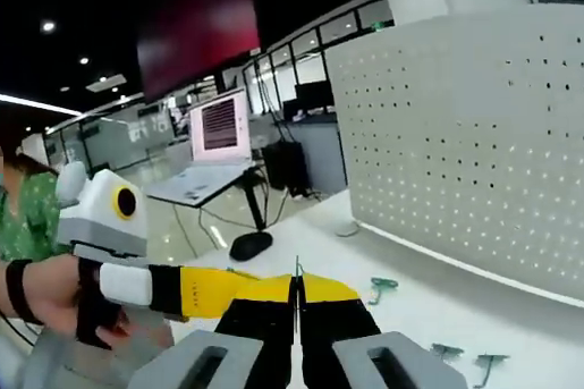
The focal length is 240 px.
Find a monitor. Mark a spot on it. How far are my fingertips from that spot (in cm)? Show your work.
Where the fingertips would meet: at (317, 261), depth ≈ 12.8 cm
Monitor: at (219, 120), depth ≈ 78.8 cm
Forward = object depth - fingertip depth = 78.8 - 12.8 = 66.0 cm
Right of the fingertips ≈ -28.1 cm
Down from the fingertips ≈ -20.4 cm
Straight-line distance = √(forward² + right² + down²) = √(66.0² + (-28.1)² + (-20.4)²) = 74.6 cm
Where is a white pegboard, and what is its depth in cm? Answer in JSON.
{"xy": [499, 132], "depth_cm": 20.8}
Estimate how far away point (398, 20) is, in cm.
217.0
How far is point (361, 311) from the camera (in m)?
0.070
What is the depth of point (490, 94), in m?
0.205
